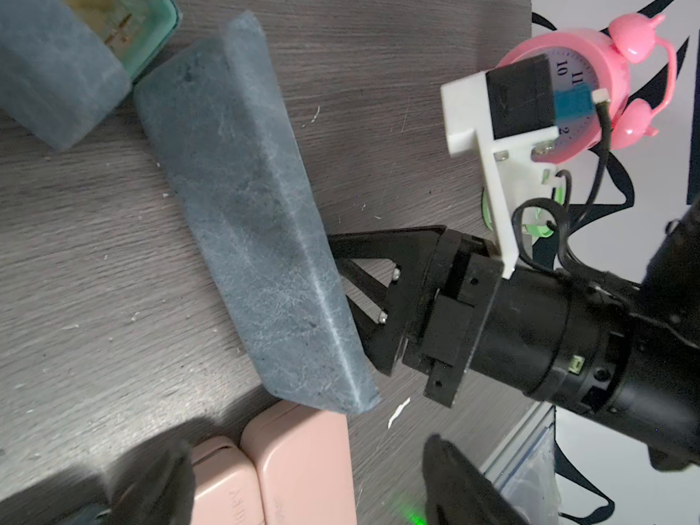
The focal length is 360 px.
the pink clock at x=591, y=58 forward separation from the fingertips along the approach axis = 0.25 m.
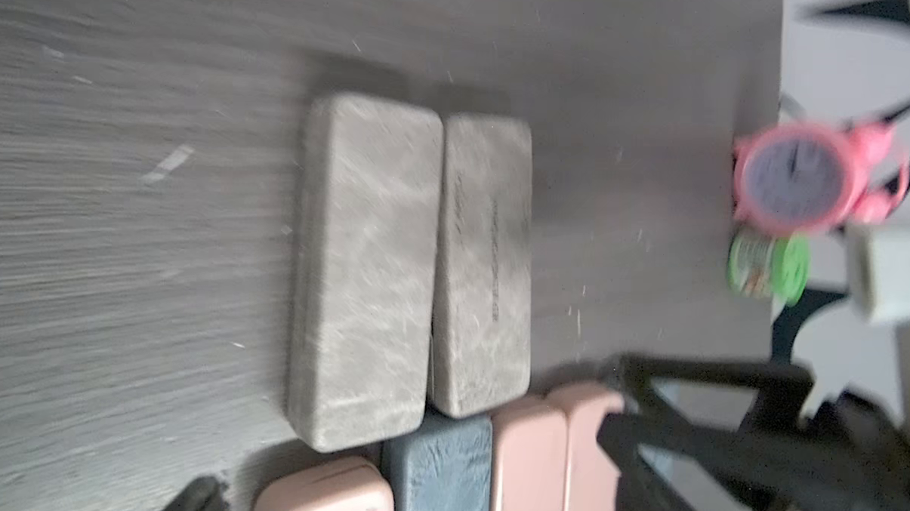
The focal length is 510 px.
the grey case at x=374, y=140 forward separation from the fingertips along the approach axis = 0.17 m.
